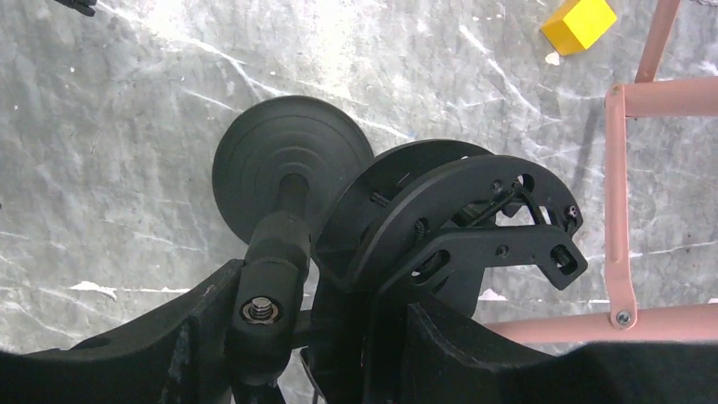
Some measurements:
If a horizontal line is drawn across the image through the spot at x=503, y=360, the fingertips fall above it.
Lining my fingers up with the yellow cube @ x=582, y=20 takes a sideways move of 0.158 m right.
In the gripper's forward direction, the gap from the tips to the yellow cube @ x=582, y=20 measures 0.168 m.
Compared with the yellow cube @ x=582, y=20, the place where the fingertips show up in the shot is lower.
